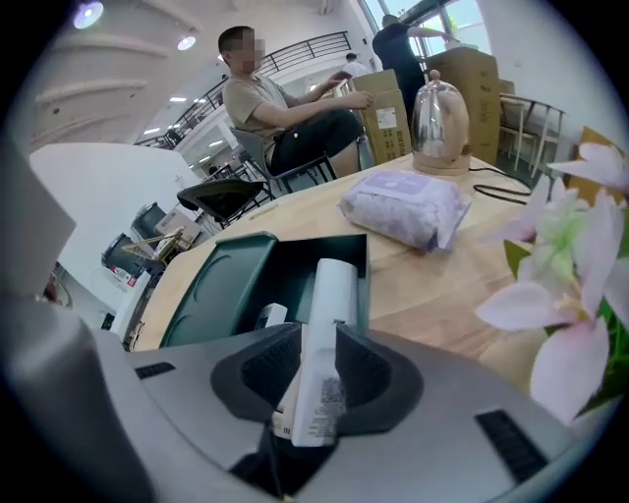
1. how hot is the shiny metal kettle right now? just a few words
can't tell from a photo
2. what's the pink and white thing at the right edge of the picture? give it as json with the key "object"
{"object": "flowers"}
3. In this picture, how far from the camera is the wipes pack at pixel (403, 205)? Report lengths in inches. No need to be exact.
6
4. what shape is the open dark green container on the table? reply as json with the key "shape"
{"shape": "rectangular"}
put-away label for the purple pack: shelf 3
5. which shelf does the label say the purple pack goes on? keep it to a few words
shelf 3
